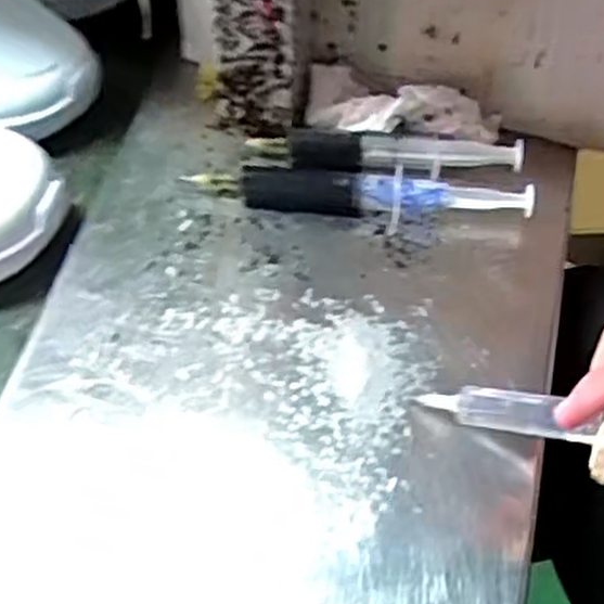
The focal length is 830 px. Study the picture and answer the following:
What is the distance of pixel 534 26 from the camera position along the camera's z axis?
0.42 m

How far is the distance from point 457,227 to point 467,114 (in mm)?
57

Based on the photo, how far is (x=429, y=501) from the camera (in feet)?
1.14

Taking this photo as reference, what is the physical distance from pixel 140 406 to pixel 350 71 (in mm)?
218

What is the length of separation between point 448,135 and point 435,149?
1.0cm

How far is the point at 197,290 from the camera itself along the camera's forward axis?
1.338ft

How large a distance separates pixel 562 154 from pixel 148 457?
0.917 feet

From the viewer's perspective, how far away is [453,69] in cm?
46.1

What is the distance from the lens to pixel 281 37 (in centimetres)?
42.1

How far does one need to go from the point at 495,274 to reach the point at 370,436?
0.12 m

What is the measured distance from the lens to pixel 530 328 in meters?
0.43

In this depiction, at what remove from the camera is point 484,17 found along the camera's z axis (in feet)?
1.40

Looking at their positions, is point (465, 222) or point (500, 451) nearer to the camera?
point (500, 451)

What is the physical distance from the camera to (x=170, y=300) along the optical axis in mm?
403

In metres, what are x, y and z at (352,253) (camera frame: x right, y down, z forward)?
(0.027, -0.023, 0.428)

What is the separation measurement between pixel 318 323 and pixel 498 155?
5.52 inches

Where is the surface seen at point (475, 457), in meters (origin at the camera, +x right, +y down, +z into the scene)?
(0.079, 0.070, 0.366)

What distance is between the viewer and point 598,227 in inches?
49.76

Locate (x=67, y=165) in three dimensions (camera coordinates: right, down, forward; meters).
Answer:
(-0.129, -0.073, 0.492)
